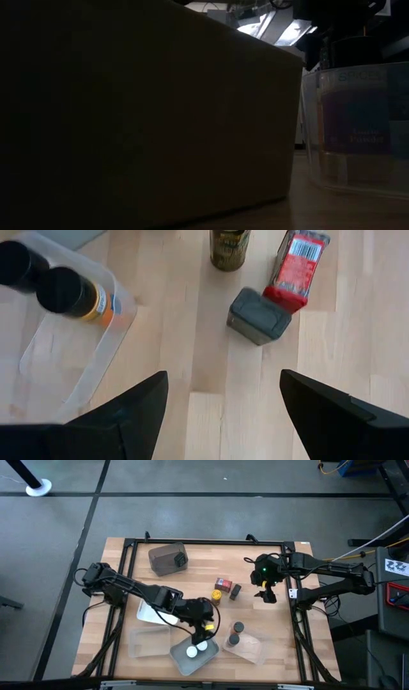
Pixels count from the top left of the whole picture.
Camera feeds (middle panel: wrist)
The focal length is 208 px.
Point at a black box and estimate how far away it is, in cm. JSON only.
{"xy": [259, 316], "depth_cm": 20.6}
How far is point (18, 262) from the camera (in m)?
0.191
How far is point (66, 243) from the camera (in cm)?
29.2
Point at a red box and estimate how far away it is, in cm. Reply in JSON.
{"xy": [299, 262], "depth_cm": 22.0}
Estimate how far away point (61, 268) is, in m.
0.188
